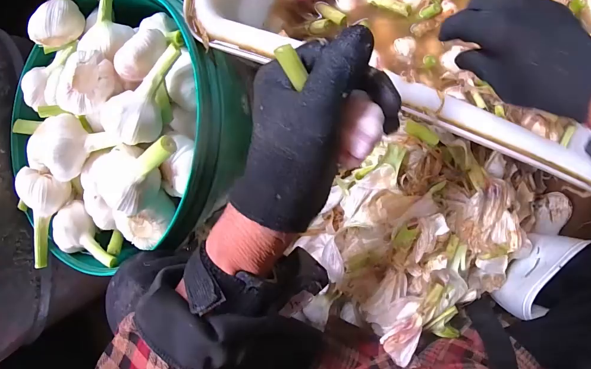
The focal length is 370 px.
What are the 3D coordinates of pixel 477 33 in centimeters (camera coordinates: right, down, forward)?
(11.2, -10.0, 20.0)

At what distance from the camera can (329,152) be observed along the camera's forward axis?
18.8cm

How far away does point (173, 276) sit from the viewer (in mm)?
241

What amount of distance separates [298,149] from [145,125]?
0.586 ft

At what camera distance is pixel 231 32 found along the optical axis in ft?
0.993

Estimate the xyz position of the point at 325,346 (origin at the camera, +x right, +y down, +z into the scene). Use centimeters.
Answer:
(2.5, 17.2, 36.2)

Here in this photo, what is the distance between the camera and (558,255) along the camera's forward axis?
376 mm

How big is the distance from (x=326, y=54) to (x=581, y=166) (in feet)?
0.845

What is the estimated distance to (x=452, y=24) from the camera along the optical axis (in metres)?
0.224

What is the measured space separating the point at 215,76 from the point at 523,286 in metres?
0.435

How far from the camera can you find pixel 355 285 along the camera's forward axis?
38.2 centimetres

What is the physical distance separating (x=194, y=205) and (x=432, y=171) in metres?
0.267

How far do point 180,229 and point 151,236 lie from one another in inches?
2.30

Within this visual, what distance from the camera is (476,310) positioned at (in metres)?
0.403

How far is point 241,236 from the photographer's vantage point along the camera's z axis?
20.1 cm

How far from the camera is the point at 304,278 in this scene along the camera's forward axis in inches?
9.87

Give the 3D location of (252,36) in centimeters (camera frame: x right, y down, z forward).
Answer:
(-4.3, -12.7, 30.2)
